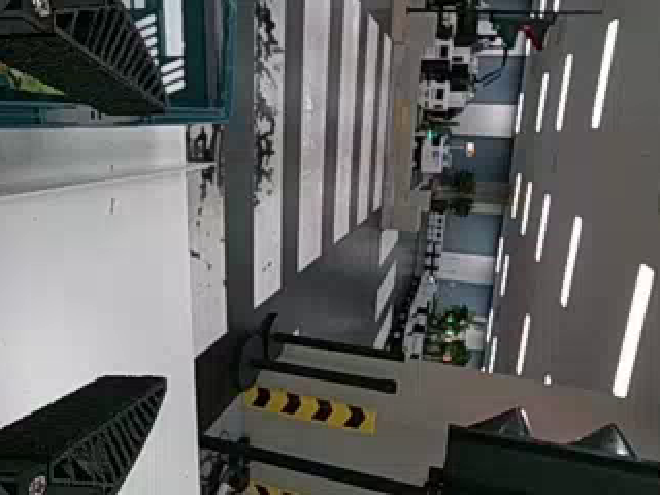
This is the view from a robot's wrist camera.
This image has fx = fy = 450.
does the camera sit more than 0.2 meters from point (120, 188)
yes
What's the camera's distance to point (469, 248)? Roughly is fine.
approx. 14.4 meters
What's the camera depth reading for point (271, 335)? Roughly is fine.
approx. 2.9 meters
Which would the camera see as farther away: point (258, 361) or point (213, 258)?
point (258, 361)
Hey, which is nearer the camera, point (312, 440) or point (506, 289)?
point (312, 440)
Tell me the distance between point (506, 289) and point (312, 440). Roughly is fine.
approx. 10.1 meters
